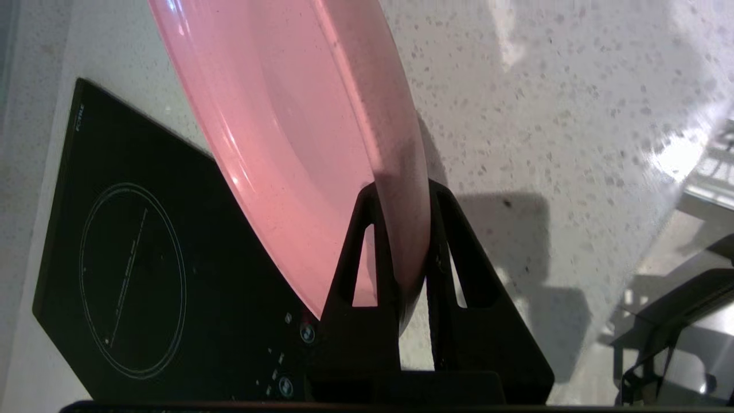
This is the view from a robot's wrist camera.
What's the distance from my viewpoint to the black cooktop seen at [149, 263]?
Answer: Somewhere near 0.361 m.
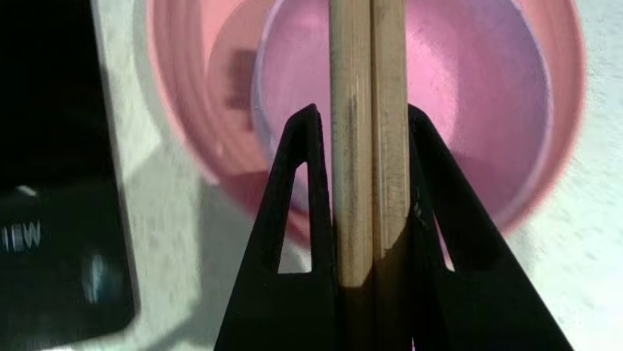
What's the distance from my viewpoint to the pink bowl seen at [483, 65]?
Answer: Somewhere near 0.216 m.
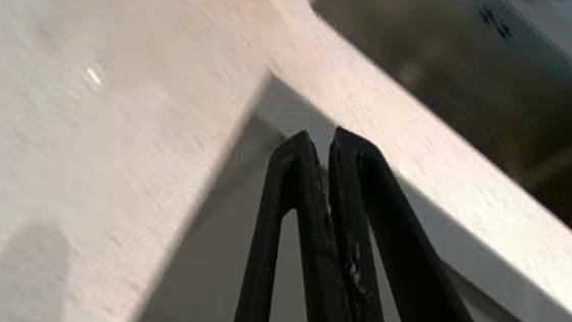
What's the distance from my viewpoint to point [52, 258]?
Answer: Somewhere near 0.290 m.
